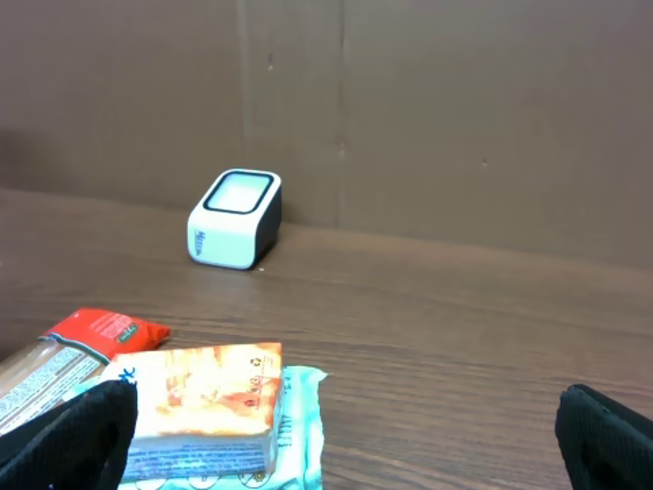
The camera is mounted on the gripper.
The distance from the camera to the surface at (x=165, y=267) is 544 millimeters.
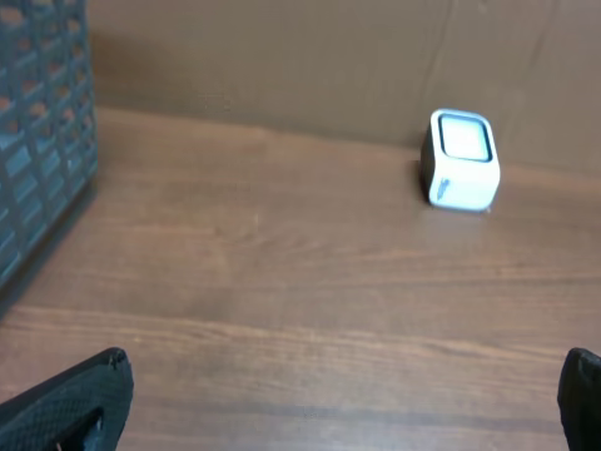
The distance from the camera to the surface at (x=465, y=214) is 527 millimeters.
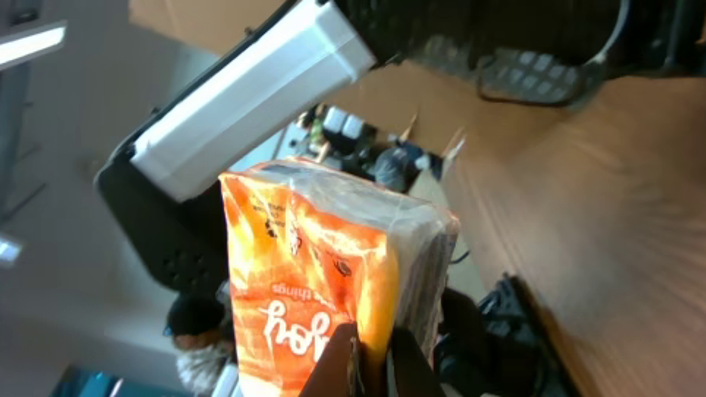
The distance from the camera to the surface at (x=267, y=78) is 295 millimeters.
